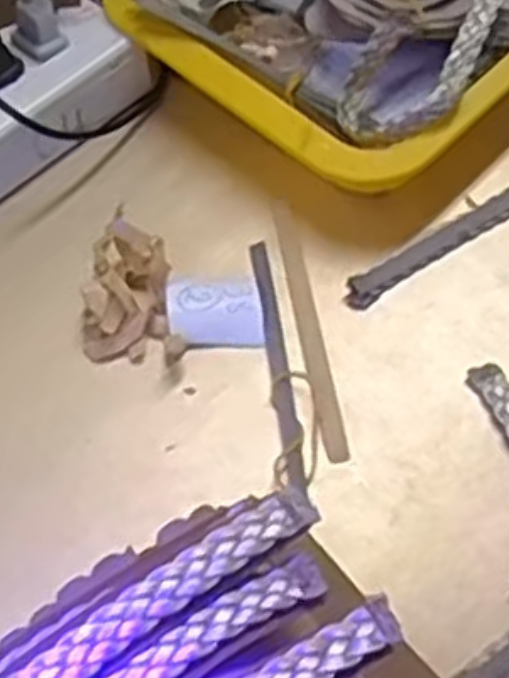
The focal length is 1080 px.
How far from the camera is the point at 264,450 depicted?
0.44 metres

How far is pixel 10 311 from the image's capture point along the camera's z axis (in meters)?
0.48

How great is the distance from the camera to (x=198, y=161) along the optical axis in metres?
0.52

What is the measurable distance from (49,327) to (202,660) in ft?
0.72

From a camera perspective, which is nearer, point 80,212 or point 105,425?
point 105,425

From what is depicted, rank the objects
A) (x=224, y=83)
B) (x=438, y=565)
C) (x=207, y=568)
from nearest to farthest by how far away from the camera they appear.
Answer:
(x=207, y=568)
(x=438, y=565)
(x=224, y=83)

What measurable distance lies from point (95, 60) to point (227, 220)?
0.10 meters

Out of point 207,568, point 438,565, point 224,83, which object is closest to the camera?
point 207,568

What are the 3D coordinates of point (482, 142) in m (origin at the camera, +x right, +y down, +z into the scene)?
(0.107, -0.093, 0.507)

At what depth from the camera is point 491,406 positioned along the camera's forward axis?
0.45 meters

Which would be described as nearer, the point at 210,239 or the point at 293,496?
the point at 293,496

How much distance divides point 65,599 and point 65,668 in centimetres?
2.2

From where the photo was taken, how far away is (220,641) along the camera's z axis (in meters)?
0.30

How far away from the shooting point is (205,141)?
20.89 inches

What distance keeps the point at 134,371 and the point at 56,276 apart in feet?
0.21

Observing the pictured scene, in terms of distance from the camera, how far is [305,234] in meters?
0.50

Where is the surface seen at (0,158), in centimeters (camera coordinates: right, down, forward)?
(-12.0, -8.6, 50.0)

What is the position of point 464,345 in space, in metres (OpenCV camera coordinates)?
(0.089, 0.002, 0.466)

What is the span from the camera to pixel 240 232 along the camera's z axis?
0.50 meters

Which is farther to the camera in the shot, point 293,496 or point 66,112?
point 66,112

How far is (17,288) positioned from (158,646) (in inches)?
9.31

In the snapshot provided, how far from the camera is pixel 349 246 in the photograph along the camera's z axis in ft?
1.63

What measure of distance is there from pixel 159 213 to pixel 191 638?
10.07 inches
